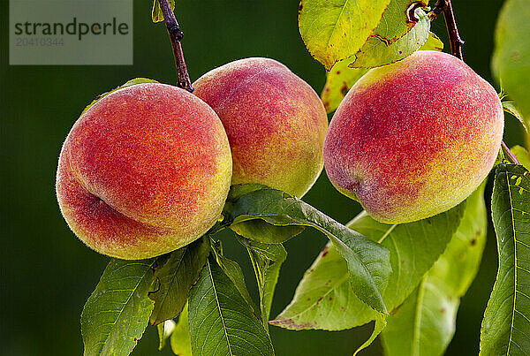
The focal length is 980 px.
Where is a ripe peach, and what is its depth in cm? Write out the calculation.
Location: (143, 171)
Edges: (79, 237), (208, 106)
Span in pixels = sqrt((208 - 79)^2 + (237 - 106)^2) = 184 px
True span: about 6.7 cm
Depth = focal length * true span / span in pixels = 980 * 6.7 / 184 = 35.7 cm
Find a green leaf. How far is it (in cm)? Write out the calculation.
Location: (331, 273)
Edges: (275, 324), (464, 206)
Span in pixels = sqrt((464 - 275)^2 + (324 - 206)^2) = 223 px
True span: about 10.4 cm
Depth = focal length * true span / span in pixels = 980 * 10.4 / 223 = 45.7 cm
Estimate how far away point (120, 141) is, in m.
0.350
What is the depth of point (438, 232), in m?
0.453
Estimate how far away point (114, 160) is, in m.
0.349
